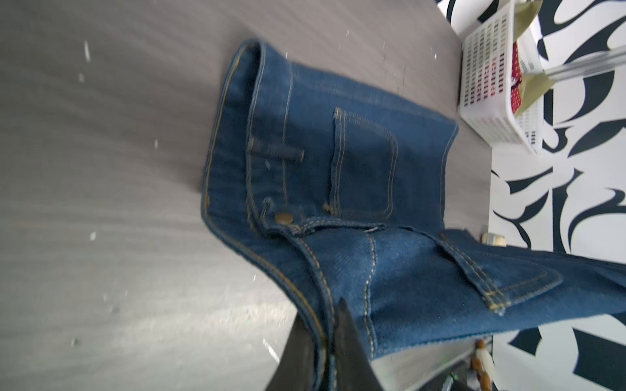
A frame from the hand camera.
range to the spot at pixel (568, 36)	53.9 cm
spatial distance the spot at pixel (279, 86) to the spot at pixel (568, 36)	77.0 cm
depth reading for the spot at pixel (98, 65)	15.4 cm
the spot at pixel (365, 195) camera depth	30.6 cm
